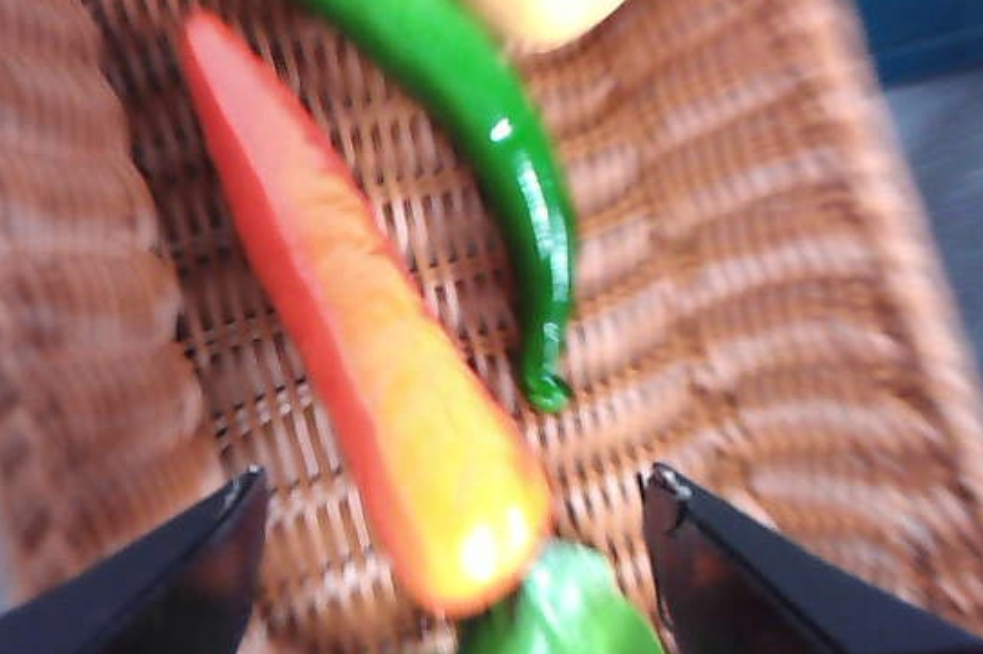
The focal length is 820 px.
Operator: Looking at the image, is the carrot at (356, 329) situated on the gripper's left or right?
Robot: Left
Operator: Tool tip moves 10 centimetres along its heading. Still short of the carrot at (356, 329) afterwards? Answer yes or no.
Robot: No
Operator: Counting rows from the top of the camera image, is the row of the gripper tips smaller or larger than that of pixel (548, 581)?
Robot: Smaller
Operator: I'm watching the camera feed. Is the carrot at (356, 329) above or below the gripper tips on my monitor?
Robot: Above
